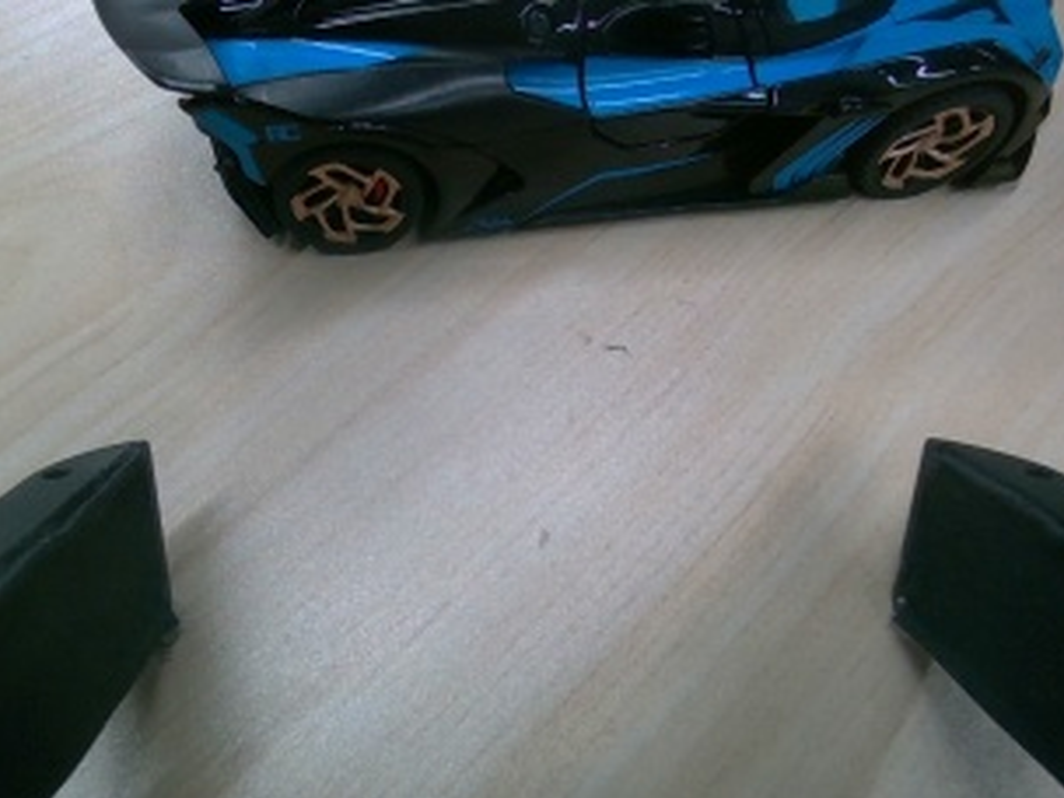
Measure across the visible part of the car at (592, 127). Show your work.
True span ≈ 12.6 cm
Endpoints: (197, 127), (1037, 127)
Span in pixels = 1037 - 197 = 840 px
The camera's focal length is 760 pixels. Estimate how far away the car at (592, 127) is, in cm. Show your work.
Distance = focal length × true span / span in pixels = 760 × 12.6 / 840 = 11.4 cm
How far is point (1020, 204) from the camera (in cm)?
12.7
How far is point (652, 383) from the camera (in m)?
0.11
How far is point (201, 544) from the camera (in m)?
0.10
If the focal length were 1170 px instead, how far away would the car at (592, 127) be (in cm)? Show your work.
Distance = focal length × true span / span in pixels = 1170 × 12.6 / 840 = 17.6 cm
